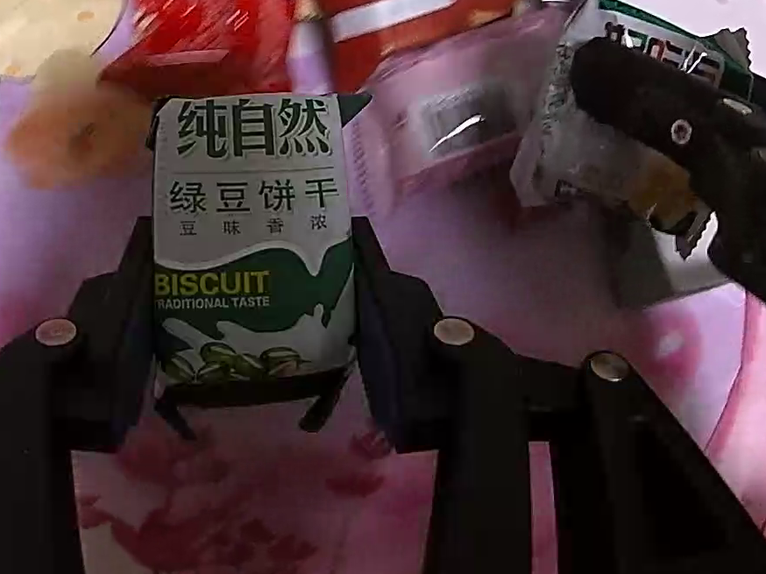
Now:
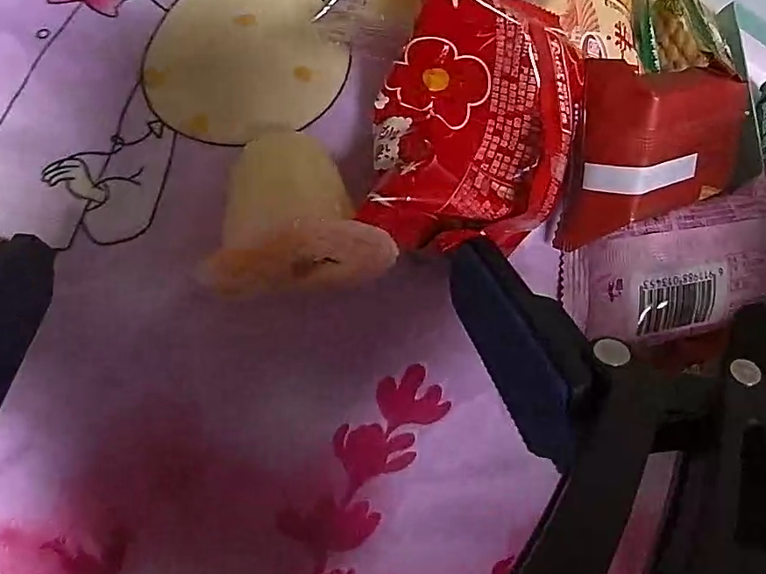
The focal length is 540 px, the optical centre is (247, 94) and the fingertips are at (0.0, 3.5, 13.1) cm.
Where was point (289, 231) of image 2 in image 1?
[57, 112]
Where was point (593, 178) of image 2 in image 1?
[341, 27]
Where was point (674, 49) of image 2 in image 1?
out of view
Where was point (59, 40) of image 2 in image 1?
out of view
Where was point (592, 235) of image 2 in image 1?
[362, 76]
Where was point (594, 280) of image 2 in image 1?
[383, 120]
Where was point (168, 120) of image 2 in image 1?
out of view
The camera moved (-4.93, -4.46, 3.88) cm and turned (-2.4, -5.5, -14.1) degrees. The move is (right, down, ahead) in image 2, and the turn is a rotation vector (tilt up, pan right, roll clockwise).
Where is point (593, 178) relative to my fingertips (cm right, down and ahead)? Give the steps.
In image 1: (341, 27)
Lens distortion: too large to triangulate
Depth ~ 13.6 cm
Right of the camera ~ 10.3 cm
Down from the camera ~ 2.5 cm
Offset = (right, down, depth) - fingertips = (10.3, 2.5, 13.6) - (0.0, 3.5, 13.1) = (10.3, -1.0, 0.5) cm
Would the fingertips close on that exact spot? no
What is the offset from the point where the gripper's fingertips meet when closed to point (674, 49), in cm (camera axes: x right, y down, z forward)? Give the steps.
In image 1: out of view, so can't triangulate
Depth ~ 16.9 cm
Right of the camera ~ 17.4 cm
Down from the camera ~ -1.9 cm
Offset = (right, down, depth) - fingertips = (17.4, -1.9, 16.9) - (0.0, 3.5, 13.1) = (17.4, -5.4, 3.8) cm
Would the fingertips close on that exact spot? no
